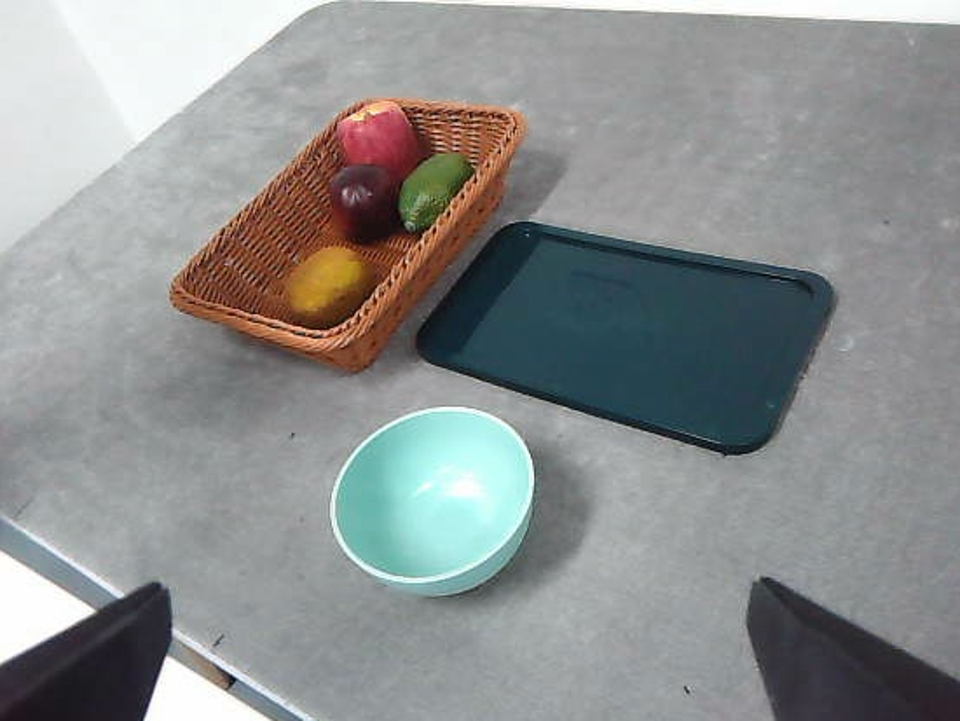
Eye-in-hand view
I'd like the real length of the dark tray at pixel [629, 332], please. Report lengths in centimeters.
Measured end to end, the dark tray at pixel [629, 332] is approximately 27.2 cm.
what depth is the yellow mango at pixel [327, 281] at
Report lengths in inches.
Along the camera's viewing axis, the yellow mango at pixel [327, 281] is 23.7 in out.
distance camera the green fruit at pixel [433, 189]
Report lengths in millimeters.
The green fruit at pixel [433, 189] has a depth from the camera of 640 mm.
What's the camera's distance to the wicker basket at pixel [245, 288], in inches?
The z-distance from the camera to the wicker basket at pixel [245, 288] is 26.4 in.
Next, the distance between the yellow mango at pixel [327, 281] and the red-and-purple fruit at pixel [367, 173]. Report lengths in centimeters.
The direct distance between the yellow mango at pixel [327, 281] and the red-and-purple fruit at pixel [367, 173] works out to 11.5 cm.
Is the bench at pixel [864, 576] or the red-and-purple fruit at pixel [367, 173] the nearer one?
In this photo, of the bench at pixel [864, 576] and the red-and-purple fruit at pixel [367, 173], the one closer to the camera is the bench.
